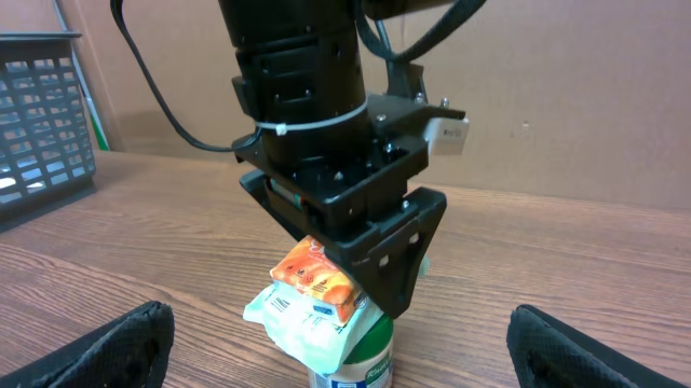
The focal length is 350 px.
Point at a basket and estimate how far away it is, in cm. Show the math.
Location: (46, 154)
Endpoints: (47, 33), (47, 199)
Size in pixels = 199 - 33 = 166 px
Real size ≈ 26.7 cm
Depth = focal length × real size / size in pixels = 350 × 26.7 / 166 = 56.3 cm
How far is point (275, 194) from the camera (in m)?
0.19
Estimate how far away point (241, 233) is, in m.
0.51
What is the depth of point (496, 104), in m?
0.54
